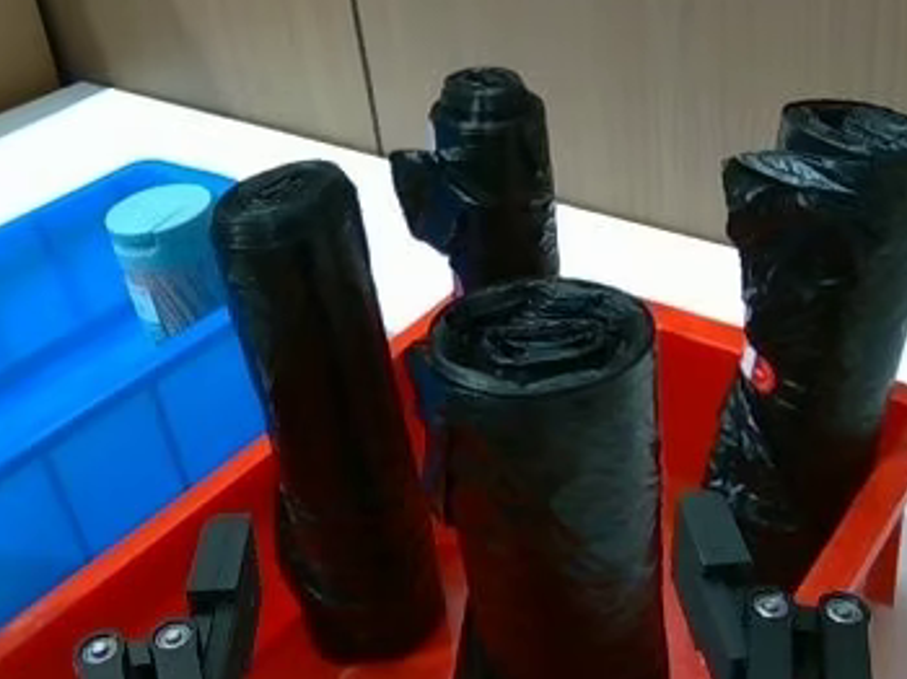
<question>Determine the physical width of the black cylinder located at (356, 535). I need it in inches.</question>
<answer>My estimate is 1.5 inches.</answer>
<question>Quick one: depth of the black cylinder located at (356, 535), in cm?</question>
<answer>I'd estimate 30.6 centimeters.</answer>
